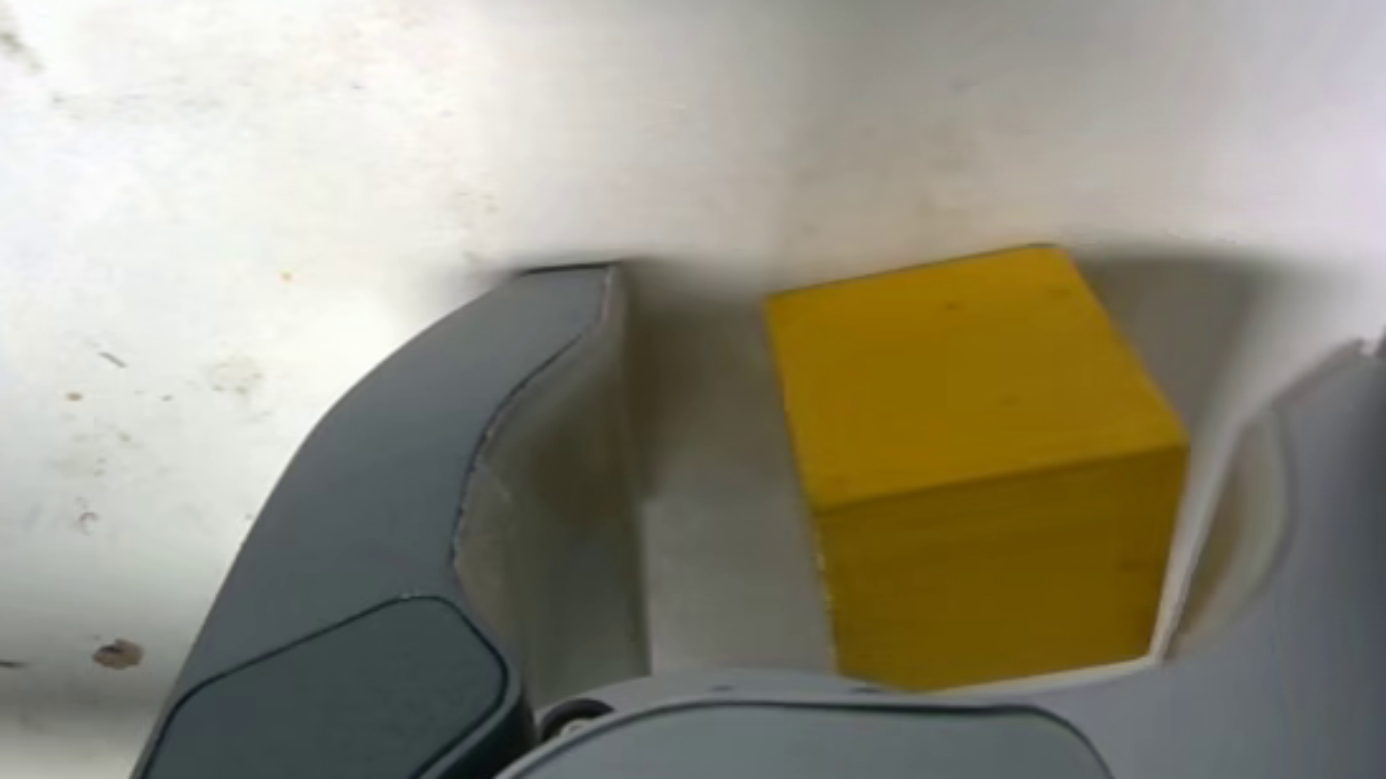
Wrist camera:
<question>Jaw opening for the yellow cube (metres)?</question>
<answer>0.040</answer>
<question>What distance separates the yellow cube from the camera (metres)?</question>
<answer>0.107</answer>
